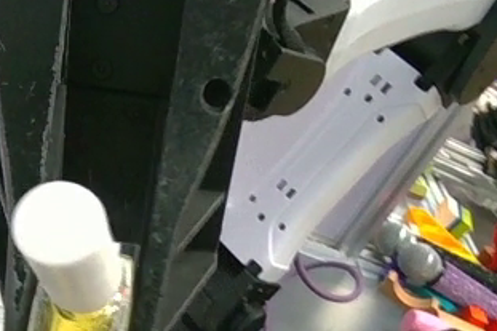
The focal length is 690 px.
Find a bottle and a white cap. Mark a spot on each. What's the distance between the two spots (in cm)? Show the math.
Bottle: at (79, 261), depth ≈ 11.8 cm
White cap: at (61, 224), depth ≈ 11.6 cm
Offset in the image plane ≈ 0.7 cm
Depth offset = 11.8 − 11.6 = 0.2 cm
Distance = √(offset in the image plane² + depth offset²) = √(0.7² + 0.2²) = 0.7 cm
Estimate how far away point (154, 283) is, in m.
0.16
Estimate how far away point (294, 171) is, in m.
0.54
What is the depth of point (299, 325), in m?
0.79
